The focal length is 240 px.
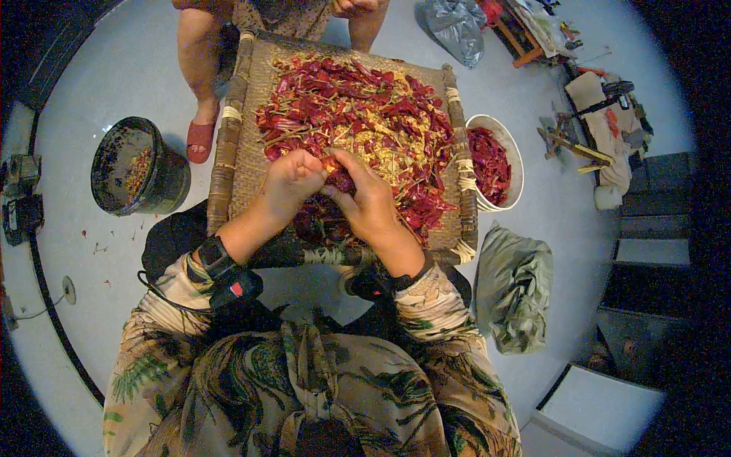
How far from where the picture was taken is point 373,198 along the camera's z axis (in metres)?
0.28

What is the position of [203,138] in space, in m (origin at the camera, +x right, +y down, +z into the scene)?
(-0.510, -0.304, 0.655)

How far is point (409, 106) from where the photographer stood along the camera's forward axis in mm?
468

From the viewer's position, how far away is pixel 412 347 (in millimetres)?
322

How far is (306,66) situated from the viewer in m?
0.47

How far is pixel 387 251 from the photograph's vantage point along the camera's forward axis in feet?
1.01

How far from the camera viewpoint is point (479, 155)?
60.9cm

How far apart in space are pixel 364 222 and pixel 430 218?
10.86 inches

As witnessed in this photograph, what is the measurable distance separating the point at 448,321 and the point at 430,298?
0.05 m

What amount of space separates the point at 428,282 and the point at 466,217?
0.859 ft

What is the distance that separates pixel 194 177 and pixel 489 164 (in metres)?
0.96

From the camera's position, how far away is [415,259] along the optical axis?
318 mm

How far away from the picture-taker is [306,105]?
17.65 inches

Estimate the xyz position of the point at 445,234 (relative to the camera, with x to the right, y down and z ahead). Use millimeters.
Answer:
(229, 20, 534)

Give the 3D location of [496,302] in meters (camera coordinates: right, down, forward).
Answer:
(0.603, 0.315, 0.797)

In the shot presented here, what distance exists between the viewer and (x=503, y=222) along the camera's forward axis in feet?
6.79
